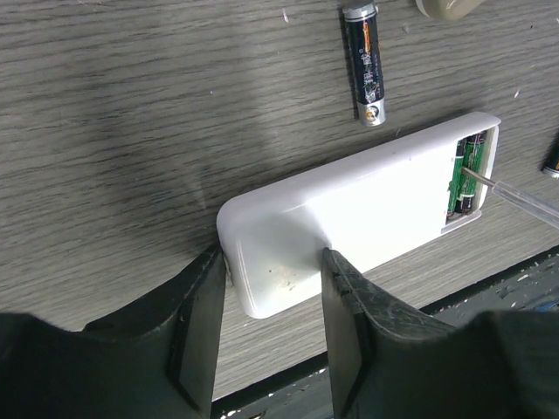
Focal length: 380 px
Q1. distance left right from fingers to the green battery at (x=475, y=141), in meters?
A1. Just about 0.089 m to the right.

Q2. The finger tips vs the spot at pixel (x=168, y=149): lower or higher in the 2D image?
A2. The finger tips are lower in the 2D image.

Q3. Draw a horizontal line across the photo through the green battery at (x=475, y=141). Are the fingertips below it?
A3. Yes.

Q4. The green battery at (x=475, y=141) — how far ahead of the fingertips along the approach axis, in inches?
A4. Roughly 1.8 in.

